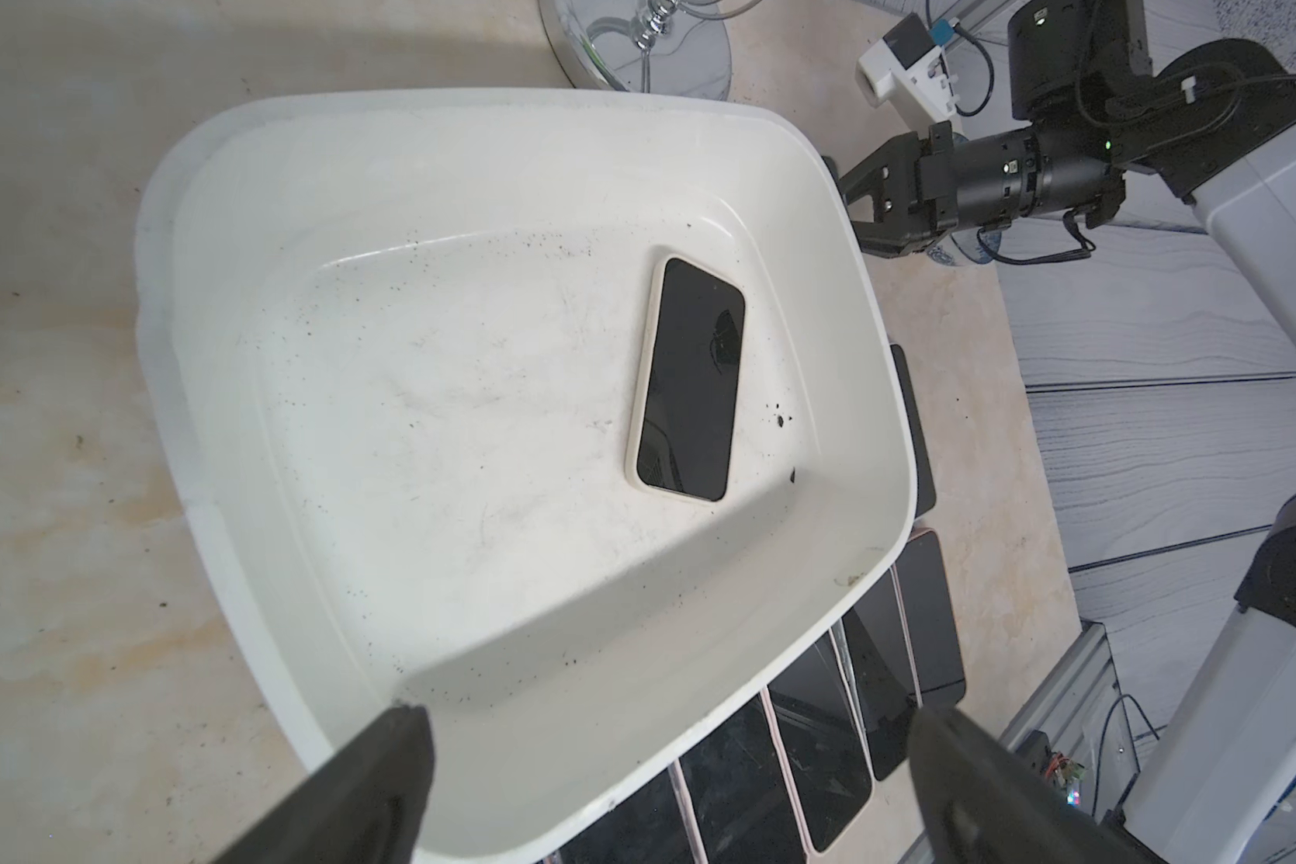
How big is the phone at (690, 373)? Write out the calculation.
Physical size ≈ 14.2 cm
Edge pixels: (673, 492), (706, 271)
Apparent size = √((706 − 673)² + (492 − 271)²) = 223 px
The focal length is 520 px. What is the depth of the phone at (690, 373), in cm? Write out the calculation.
Distance = focal length × physical size / apparent size = 520 × 14.2 / 223 = 33.1 cm
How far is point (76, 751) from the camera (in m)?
0.186
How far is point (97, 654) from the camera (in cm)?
19.2
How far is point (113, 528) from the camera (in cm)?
19.8
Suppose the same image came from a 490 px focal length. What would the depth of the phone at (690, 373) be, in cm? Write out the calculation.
Distance = focal length × physical size / apparent size = 490 × 14.2 / 223 = 31.2 cm
